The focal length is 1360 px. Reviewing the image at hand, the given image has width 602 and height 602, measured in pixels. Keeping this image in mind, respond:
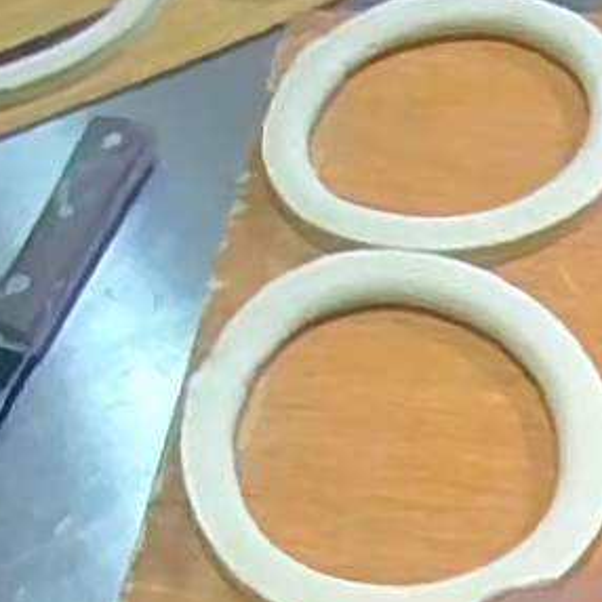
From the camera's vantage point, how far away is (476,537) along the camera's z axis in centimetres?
47.0

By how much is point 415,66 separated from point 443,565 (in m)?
0.250

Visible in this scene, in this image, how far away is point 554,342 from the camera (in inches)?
19.90

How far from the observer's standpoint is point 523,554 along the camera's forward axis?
0.450 m

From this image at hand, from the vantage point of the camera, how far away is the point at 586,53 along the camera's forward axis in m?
0.611

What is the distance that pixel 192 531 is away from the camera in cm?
47.5

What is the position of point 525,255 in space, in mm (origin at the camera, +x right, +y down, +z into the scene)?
(89, -18, 539)

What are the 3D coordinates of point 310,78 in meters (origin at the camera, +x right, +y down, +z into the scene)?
(0.004, -0.102, 0.625)

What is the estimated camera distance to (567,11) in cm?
62.3

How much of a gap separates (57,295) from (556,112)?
0.231 meters

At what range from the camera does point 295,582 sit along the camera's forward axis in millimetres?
450

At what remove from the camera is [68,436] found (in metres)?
0.524

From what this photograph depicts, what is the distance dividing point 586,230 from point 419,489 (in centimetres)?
13.4

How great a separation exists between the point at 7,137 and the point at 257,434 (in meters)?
0.211

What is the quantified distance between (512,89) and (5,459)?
0.901 feet

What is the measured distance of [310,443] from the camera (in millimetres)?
501

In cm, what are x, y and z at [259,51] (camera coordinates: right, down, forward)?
(-1.9, -11.9, 65.3)

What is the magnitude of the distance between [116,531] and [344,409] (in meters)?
0.095
